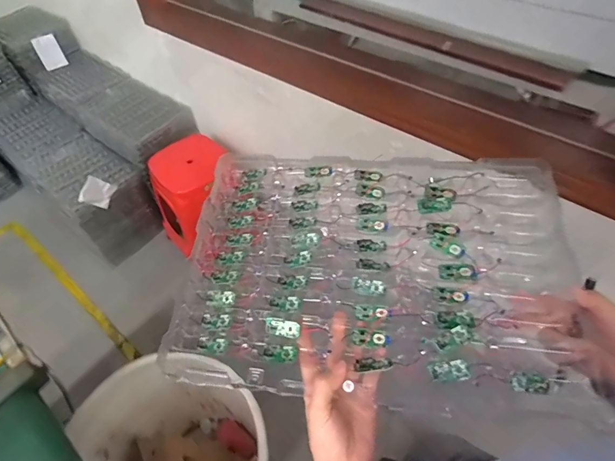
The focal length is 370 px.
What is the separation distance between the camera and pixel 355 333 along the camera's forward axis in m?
0.394

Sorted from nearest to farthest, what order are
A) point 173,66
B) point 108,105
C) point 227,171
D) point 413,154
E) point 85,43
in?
1. point 227,171
2. point 413,154
3. point 173,66
4. point 108,105
5. point 85,43

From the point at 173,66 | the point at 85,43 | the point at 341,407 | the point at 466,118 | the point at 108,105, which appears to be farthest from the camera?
the point at 85,43

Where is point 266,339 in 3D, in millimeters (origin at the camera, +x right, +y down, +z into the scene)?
(-44, 117, 400)

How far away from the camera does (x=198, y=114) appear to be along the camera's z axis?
1.594m

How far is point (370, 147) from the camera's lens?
42.09 inches

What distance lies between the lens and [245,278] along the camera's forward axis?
43.9 centimetres

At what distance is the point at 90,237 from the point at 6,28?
1.099 metres

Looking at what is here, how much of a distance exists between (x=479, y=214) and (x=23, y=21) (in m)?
2.223

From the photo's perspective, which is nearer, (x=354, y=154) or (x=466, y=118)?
(x=466, y=118)

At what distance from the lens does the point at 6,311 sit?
4.102 feet

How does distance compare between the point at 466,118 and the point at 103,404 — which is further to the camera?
the point at 103,404

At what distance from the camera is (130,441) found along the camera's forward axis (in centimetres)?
103.7

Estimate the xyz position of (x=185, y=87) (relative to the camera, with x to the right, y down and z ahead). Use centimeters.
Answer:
(-50.5, -59.1, 150.7)

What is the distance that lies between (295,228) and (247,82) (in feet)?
3.105

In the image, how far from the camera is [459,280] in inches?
16.63

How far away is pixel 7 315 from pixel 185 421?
2.414 ft

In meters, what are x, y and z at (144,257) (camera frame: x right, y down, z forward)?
(-0.761, 0.124, 1.692)

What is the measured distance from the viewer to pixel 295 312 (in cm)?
41.5

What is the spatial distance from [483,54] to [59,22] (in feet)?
6.598

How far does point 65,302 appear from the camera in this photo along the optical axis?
1436 millimetres

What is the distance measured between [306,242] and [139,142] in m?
1.375

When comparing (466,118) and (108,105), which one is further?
(108,105)
